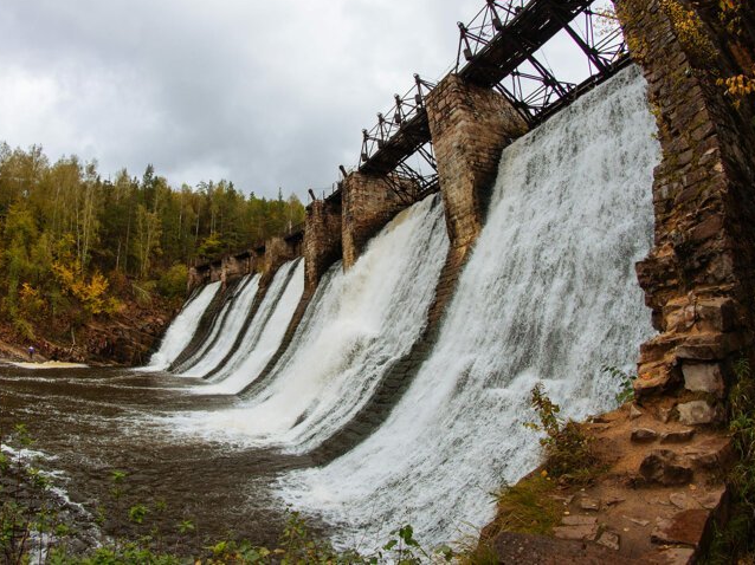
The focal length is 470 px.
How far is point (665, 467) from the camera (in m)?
3.32
